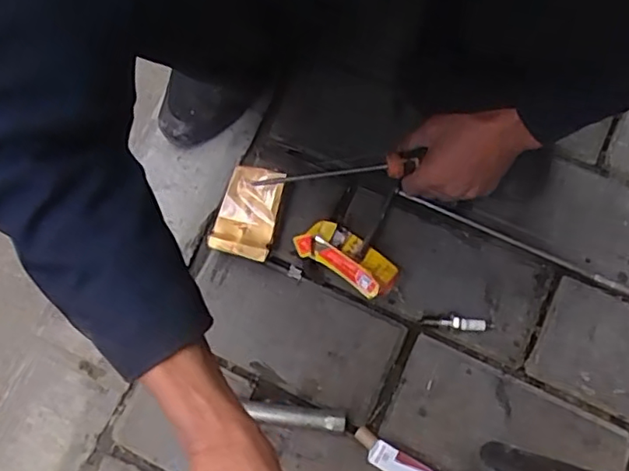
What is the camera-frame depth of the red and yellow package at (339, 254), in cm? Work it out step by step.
Edge pixels: (299, 234), (390, 289)
Real size across the view ≈ 11.5 cm
Apparent size = √((390 - 299)² + (289 - 234)²) = 106 px
Focal length ≈ 590 px
Depth = focal length × real size / apparent size = 590 × 11.5 / 106 = 64.0 cm
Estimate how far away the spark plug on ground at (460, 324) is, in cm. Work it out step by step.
Edge pixels: (425, 318), (490, 328)
Real size across the view ≈ 7.0 cm
Apparent size = √((490 - 425)² + (328 - 318)²) = 66 px
Depth = focal length × real size / apparent size = 590 × 7.0 / 66 = 62.6 cm
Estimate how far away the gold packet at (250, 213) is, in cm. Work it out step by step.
Edge pixels: (262, 168), (237, 256)
Real size across the view ≈ 10.3 cm
Apparent size = √((262 - 237)² + (256 - 168)²) = 91 px
Depth = focal length × real size / apparent size = 590 × 10.3 / 91 = 66.8 cm
